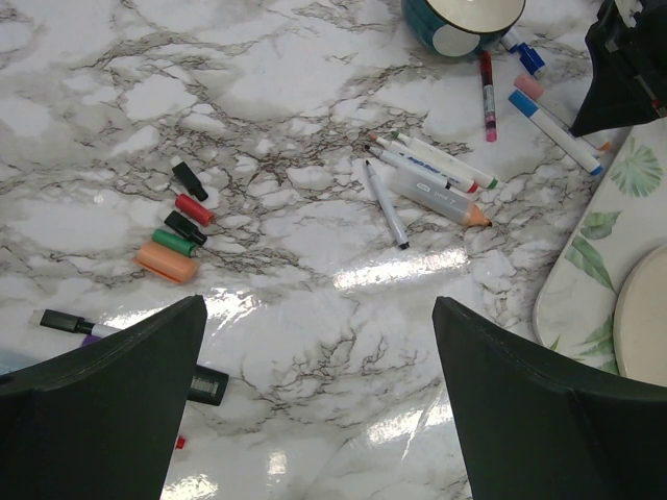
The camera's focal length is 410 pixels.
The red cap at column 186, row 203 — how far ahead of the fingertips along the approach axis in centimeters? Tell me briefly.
About 15.7 cm, forward only.
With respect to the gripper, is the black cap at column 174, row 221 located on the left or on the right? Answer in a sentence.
That's left.
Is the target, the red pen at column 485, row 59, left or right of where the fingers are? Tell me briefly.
Right, no doubt.
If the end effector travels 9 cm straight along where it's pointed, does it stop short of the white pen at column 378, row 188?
yes
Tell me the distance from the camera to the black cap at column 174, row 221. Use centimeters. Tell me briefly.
Roughly 31.7 cm.
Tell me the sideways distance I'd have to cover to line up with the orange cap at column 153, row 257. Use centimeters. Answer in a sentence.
My estimate is 12.8 cm left.
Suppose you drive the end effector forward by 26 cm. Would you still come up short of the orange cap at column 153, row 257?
no
